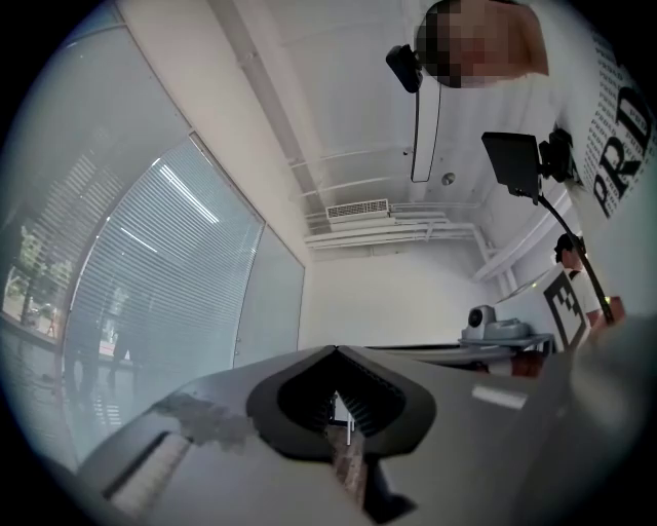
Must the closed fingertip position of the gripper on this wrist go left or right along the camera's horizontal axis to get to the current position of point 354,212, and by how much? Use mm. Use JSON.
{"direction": "right", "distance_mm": 390}

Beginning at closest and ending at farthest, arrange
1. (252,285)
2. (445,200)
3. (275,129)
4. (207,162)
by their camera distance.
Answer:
(207,162)
(252,285)
(275,129)
(445,200)

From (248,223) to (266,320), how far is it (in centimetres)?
111.1

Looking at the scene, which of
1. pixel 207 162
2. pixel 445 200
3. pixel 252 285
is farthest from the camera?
pixel 445 200

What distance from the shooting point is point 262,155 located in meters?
1.712

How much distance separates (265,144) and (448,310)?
3.921 metres

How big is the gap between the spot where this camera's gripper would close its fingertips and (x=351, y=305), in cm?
266.3

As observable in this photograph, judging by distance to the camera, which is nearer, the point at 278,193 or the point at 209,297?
the point at 209,297

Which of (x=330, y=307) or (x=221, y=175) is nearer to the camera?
(x=221, y=175)

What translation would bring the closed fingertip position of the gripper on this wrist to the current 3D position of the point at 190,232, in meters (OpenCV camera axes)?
(-1.039, -0.283, 0.789)

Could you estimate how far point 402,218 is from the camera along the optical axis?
2644 mm

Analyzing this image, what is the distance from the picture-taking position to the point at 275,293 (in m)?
1.926

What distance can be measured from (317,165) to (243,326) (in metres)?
2.528

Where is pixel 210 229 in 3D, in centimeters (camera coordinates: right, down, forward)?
(-98.7, -28.3, 107.8)

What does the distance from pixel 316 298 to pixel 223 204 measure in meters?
2.131

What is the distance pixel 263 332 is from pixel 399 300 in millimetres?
2195

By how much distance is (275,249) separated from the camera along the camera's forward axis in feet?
6.576

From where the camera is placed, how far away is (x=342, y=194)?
2.803 metres

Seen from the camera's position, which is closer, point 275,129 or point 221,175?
point 221,175

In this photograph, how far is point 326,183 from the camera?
2611mm

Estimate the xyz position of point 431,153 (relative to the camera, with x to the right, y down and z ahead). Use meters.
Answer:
(1.183, -1.292, 1.393)

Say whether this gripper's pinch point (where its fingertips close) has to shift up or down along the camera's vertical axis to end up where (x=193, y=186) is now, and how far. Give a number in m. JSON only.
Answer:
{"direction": "up", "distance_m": 0.655}

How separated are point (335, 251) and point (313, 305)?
120.8cm

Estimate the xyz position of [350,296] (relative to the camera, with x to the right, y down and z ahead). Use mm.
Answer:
(361, 589, 2739)

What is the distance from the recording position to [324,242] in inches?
112.93

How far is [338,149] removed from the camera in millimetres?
2128

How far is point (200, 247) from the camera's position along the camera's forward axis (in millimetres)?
985
